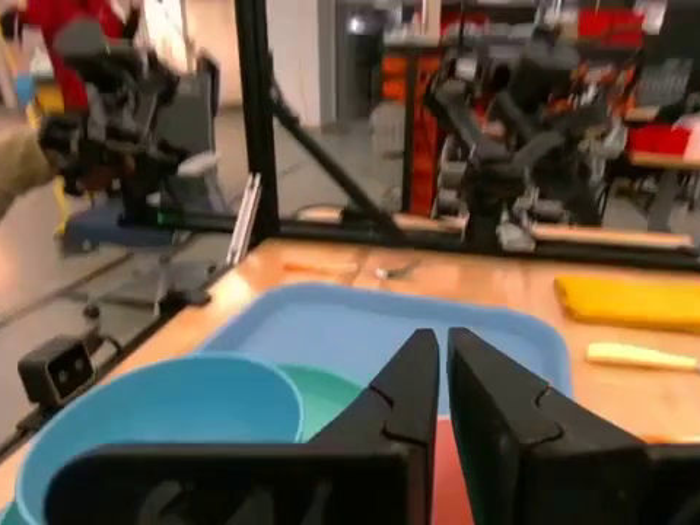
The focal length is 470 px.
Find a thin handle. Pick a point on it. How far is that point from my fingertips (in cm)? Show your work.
Where the fingertips would meet: pixel (438, 345), depth ≈ 10.9 cm
Thin handle: pixel (613, 355), depth ≈ 49.5 cm
Forward = object depth - fingertip depth = 49.5 - 10.9 = 38.6 cm
Right of the fingertips ≈ 22.2 cm
Down from the fingertips ≈ 7.7 cm
Total distance = √(forward² + right² + down²) = √(38.6² + 22.2² + 7.7²) = 45.2 cm
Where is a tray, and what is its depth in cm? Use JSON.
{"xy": [327, 327], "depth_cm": 53.5}
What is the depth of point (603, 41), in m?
2.024
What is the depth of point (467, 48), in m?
0.667
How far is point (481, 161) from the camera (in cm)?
68.2
